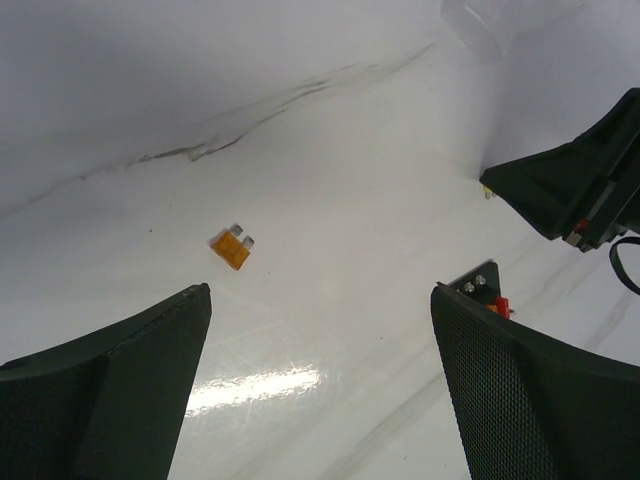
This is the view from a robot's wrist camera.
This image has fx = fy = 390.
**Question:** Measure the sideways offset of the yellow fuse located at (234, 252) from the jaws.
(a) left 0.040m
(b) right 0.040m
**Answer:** (a) left 0.040m

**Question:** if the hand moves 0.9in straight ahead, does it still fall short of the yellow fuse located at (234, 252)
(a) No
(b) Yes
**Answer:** (b) Yes

